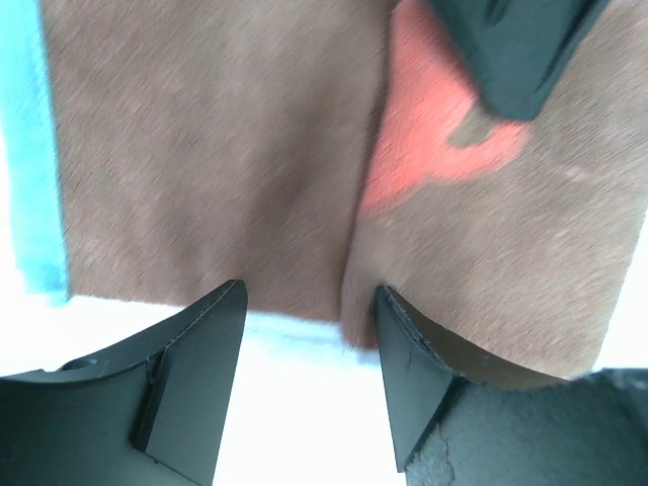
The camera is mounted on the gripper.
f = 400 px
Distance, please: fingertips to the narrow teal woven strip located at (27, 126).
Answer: About 11.4 centimeters
